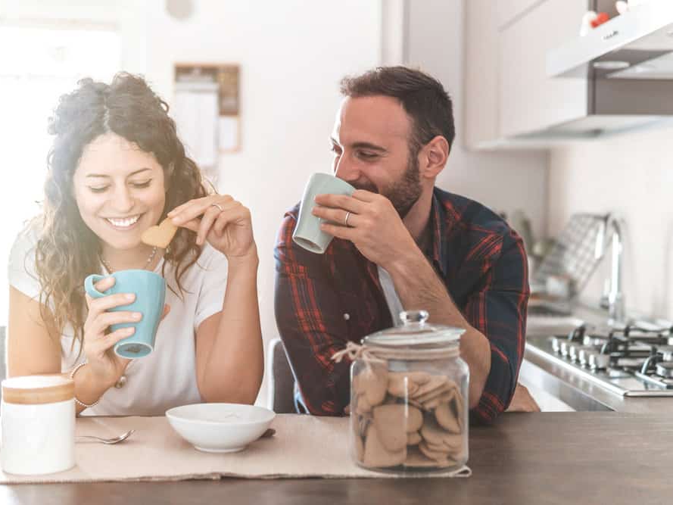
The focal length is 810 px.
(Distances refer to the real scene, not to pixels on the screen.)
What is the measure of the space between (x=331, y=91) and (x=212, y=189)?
209cm

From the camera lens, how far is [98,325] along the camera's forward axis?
1.10 m

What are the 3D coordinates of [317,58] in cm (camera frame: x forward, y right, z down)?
(360, -8, -87)

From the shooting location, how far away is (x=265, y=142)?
3603 mm

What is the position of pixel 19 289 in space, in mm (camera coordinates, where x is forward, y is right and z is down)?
(1422, -556, 65)

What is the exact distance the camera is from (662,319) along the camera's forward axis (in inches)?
100

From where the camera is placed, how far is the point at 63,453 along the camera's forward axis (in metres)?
0.99

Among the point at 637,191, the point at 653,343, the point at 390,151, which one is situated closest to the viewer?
the point at 390,151

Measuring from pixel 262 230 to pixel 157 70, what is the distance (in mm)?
838

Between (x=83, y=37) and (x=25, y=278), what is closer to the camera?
(x=25, y=278)

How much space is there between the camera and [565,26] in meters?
2.44

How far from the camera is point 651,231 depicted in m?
2.66

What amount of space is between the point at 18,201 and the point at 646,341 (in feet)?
9.31

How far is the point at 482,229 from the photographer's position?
64.3 inches

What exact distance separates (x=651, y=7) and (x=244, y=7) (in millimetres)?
2291

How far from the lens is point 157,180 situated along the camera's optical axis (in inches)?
55.5

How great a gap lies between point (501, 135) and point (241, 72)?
1.20m

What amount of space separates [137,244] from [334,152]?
451mm

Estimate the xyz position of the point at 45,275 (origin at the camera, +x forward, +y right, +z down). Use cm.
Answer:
(143, -52, 4)

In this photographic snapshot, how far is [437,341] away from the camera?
3.12ft

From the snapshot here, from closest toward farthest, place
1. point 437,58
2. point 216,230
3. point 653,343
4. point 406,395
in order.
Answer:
point 406,395
point 216,230
point 653,343
point 437,58

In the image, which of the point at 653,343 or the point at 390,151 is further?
the point at 653,343

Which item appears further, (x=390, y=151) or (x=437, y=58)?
(x=437, y=58)
